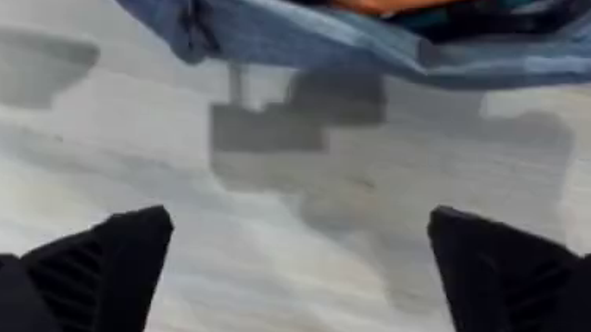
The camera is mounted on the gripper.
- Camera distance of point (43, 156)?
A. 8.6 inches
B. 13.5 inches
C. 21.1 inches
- B. 13.5 inches
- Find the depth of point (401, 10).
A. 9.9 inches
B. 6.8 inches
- A. 9.9 inches
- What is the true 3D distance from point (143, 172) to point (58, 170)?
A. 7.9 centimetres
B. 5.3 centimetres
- B. 5.3 centimetres
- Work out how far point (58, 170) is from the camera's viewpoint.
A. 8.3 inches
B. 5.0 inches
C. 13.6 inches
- C. 13.6 inches
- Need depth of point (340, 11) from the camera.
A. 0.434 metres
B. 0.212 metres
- B. 0.212 metres
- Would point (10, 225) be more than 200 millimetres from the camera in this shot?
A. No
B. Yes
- B. Yes
